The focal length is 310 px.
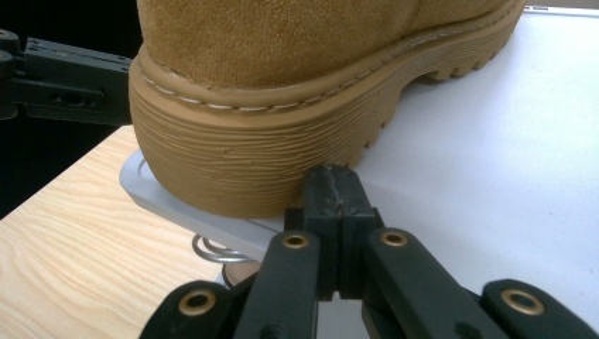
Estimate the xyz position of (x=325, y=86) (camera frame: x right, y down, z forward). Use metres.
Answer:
(0.010, -0.030, 0.110)

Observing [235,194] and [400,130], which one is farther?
[400,130]

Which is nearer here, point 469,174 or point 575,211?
point 575,211

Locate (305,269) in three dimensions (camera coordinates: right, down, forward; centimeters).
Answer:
(0.1, 2.0, 6.1)

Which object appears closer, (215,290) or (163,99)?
(215,290)

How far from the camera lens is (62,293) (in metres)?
0.306

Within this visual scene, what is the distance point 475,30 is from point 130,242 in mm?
365

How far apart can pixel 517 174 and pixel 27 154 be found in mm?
1282

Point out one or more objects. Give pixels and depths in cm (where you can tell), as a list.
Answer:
- spring (211,249)
- sole (232,154): 11.0 cm

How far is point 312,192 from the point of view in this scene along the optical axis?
0.285ft

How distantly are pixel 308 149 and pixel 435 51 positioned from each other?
10.1 cm

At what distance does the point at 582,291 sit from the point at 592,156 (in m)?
0.083

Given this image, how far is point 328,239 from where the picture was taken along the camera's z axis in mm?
76

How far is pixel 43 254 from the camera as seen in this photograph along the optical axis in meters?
0.340

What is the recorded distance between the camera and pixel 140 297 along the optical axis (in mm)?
292

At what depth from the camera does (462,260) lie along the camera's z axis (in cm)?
9.9

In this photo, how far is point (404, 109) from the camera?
0.181 metres

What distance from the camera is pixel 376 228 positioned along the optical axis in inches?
2.99
